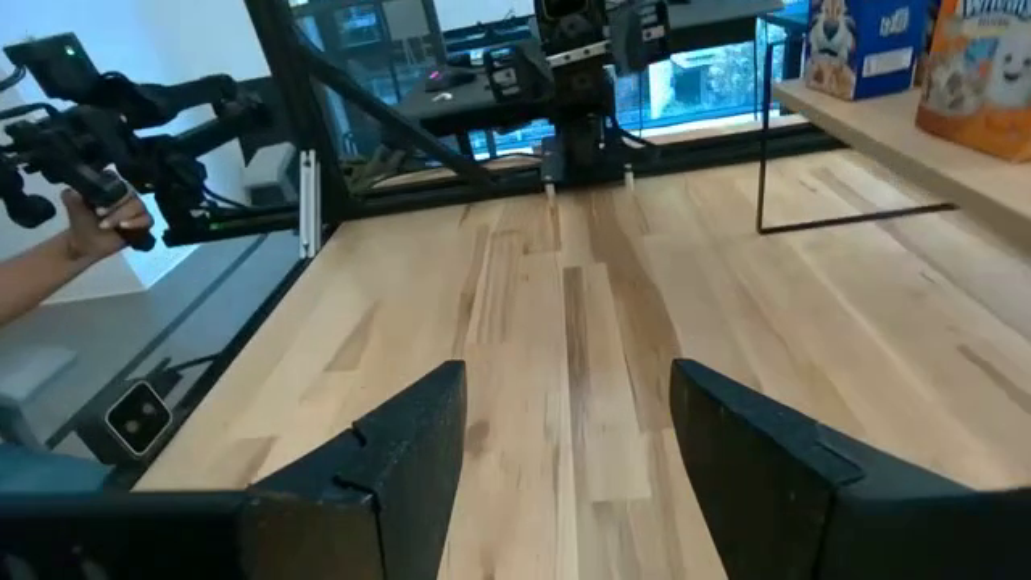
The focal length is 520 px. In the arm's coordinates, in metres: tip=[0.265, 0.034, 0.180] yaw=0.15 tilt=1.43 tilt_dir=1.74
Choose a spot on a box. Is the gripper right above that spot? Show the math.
Box: pixel (864, 45)
Where the gripper would land: below the image
Error right in the image ≈ 0.226 m
Error up in the image ≈ 0.306 m
Image right, in the arm's axes = (cos(yaw), sin(yaw)) = (cos(0.15), sin(0.15)) = (0.989, 0.149)
Image up, in the arm's axes = (-sin(yaw), cos(yaw)) = (-0.149, 0.989)
Move = error right · image right + error up · image up = 0.226 · (0.989, 0.149) + 0.306 · (-0.149, 0.989) = (0.178, 0.336) m
Goal = tip + move = (0.265, 0.034) + (0.178, 0.336) = (0.443, 0.370) m
Length of the move = √(0.178² + 0.336²) = 0.380 m
Lined up (within 0.02 m)? 0.380 ≥ 0.02, so no
